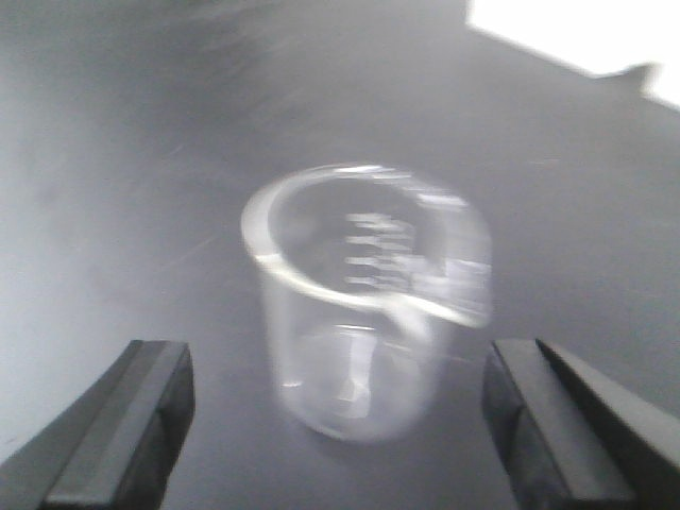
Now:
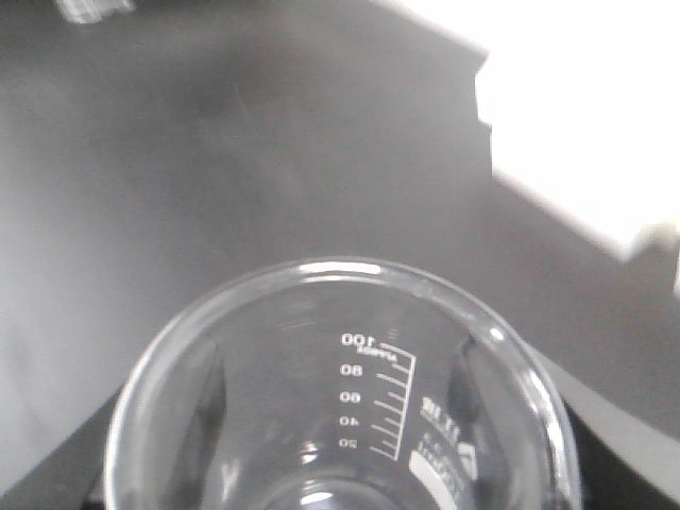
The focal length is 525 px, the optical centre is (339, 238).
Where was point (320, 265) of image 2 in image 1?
moved
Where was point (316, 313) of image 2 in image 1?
moved
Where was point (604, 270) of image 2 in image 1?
[610, 95]
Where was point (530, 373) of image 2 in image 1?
moved
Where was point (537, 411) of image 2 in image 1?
moved
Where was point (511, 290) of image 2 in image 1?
[517, 112]
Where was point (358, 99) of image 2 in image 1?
out of view
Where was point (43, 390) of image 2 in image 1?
[63, 172]
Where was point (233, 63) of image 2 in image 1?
out of view
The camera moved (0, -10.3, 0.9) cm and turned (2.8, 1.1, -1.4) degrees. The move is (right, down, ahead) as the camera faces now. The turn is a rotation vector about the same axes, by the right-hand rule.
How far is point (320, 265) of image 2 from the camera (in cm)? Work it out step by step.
In image 1: it moved, so can't triangulate
Depth ≈ 10.0 cm
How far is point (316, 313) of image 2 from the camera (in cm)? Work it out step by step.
In image 1: it moved, so can't triangulate
Depth ≈ 10.4 cm
